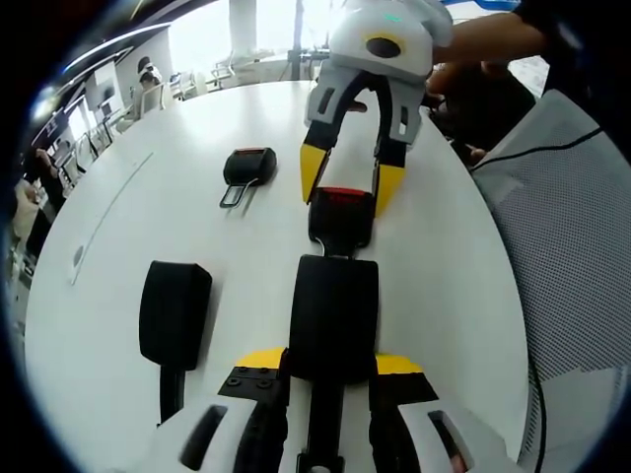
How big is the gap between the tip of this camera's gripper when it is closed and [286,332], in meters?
0.03

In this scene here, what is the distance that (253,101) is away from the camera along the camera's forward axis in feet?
1.14

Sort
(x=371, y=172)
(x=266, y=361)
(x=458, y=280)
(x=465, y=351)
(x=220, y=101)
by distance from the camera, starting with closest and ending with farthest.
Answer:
(x=266, y=361) < (x=465, y=351) < (x=458, y=280) < (x=371, y=172) < (x=220, y=101)

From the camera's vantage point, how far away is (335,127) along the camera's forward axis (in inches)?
5.74

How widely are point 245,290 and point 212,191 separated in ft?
0.39

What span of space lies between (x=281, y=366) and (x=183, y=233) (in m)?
0.15

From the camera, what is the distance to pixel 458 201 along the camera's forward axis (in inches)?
7.88

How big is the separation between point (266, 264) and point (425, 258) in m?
0.12

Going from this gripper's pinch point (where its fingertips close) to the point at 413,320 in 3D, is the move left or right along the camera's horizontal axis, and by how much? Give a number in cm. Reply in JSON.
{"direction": "right", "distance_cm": 5.7}

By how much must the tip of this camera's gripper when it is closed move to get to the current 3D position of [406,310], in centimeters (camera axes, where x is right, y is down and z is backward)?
(5.2, -1.7, -2.0)

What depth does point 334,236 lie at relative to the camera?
14.9 centimetres

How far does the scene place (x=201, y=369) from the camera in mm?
103

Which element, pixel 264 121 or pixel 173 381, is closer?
pixel 173 381

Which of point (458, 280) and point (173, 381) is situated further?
point (458, 280)

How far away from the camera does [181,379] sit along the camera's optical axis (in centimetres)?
9.6

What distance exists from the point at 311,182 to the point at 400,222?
0.279 ft

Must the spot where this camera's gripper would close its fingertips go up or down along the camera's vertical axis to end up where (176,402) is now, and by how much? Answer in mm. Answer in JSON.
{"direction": "down", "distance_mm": 44}

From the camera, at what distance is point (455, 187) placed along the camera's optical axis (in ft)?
0.70

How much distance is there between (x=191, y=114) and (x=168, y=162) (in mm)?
232

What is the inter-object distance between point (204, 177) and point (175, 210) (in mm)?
53

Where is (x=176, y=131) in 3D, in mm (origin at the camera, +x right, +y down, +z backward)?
(-299, -241, -284)

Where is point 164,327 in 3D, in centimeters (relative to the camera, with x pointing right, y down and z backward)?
(-9.8, 4.5, -9.2)

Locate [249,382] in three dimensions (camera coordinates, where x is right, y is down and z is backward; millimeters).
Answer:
(-32, 54, -70)

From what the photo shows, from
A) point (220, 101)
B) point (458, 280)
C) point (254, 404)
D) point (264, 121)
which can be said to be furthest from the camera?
point (220, 101)

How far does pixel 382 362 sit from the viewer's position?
9.0 cm

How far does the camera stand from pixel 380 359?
93mm

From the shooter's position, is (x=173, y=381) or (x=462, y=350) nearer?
(x=173, y=381)
